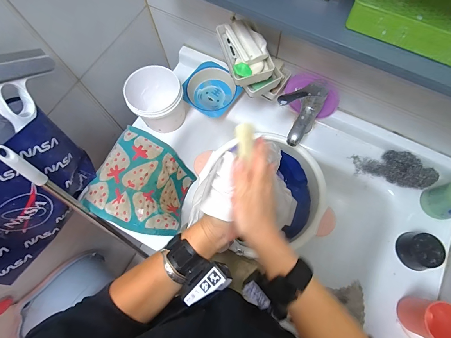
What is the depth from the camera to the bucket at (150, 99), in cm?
61.7
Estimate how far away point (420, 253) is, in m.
0.510
